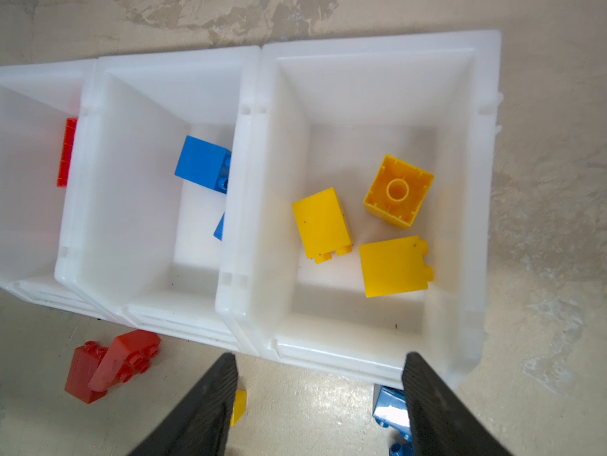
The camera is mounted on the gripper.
Input: A curtain drawn sideways across the camera's view hides the yellow lego at x=401, y=184 sooner than the small blue brick at x=204, y=163. Was it drawn from the right or left?
Output: right
Input: Of the yellow brick at x=318, y=212 and the small blue brick at x=204, y=163, how many sit further right in the photo than the small blue brick at x=204, y=163: one or none?
Output: one
